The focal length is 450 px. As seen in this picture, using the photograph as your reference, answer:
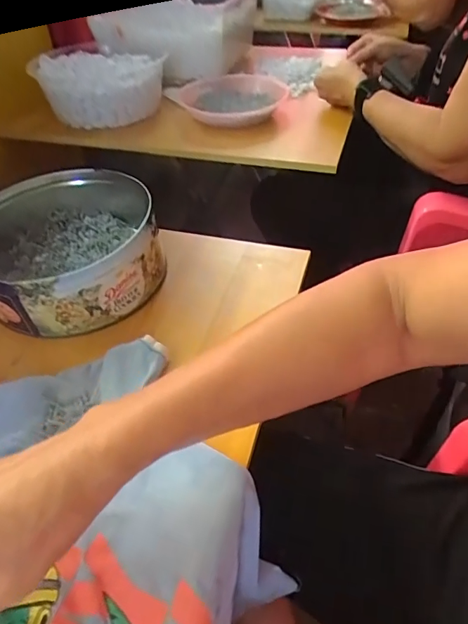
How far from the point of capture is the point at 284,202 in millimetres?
852

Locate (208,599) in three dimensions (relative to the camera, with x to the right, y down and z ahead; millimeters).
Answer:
(-16, 175, 272)

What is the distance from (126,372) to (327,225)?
59.6 cm

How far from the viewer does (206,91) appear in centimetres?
91.7

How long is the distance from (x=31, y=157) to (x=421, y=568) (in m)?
0.88

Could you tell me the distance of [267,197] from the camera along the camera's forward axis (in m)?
0.86

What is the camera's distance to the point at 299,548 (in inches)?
16.17

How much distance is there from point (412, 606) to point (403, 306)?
27.2cm

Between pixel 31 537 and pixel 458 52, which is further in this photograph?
pixel 458 52

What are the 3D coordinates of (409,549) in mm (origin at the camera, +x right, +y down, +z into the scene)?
(151, 205, 386)

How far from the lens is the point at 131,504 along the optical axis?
0.31 metres

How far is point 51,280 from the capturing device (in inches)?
14.90

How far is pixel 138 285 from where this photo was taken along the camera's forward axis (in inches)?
17.27

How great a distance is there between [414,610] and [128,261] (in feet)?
1.28

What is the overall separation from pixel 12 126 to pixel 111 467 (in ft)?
2.53

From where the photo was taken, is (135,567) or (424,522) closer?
(135,567)

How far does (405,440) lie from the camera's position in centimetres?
81.8

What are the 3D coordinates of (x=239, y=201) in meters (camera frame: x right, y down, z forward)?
(0.012, -0.223, 0.903)

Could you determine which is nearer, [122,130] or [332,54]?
[122,130]

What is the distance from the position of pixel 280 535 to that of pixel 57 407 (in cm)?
23.3

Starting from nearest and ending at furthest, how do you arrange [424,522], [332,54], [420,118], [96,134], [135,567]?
[135,567]
[424,522]
[420,118]
[96,134]
[332,54]

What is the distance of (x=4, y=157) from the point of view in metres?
0.85

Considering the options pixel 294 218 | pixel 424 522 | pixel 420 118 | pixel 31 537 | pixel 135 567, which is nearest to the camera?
pixel 31 537
